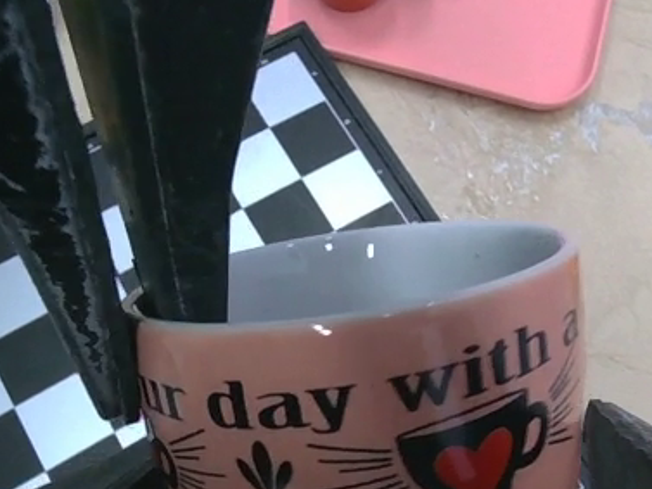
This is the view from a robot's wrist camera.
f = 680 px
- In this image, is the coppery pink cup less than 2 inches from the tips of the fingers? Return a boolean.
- False
